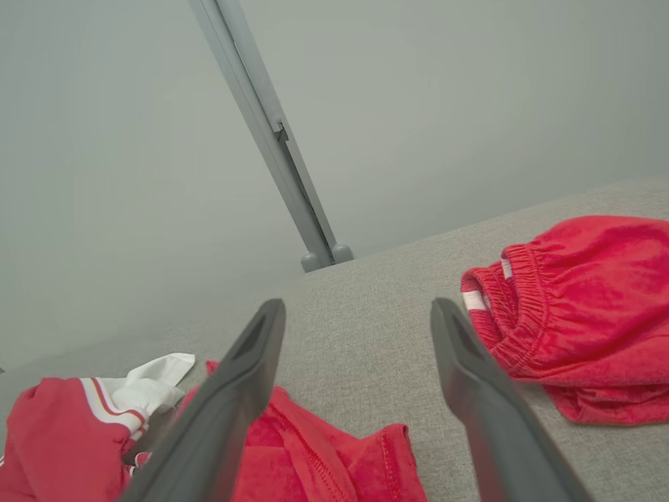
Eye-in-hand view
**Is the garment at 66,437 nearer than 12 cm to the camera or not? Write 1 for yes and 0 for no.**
0

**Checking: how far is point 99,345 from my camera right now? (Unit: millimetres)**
485 mm

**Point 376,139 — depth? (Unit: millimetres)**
639 mm

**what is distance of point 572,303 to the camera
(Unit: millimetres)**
197 mm

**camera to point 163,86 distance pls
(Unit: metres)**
0.621 m

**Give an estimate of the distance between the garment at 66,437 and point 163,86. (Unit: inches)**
21.9 in

